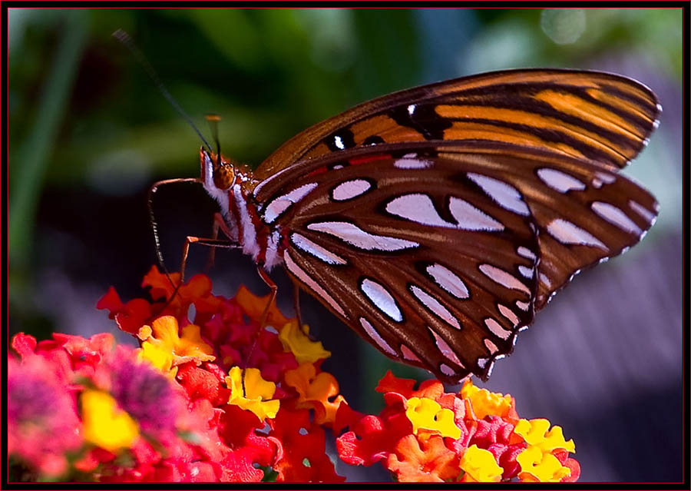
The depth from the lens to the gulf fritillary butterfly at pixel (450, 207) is 5.6 in.
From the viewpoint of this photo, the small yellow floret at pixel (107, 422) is 4.3 in away.
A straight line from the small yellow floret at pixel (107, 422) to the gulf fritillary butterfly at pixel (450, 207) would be 2.0 in long.
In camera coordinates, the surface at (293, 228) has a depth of 5.8 in.
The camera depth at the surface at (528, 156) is 5.2 in.
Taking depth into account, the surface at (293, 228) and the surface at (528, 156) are 1.2 in apart.
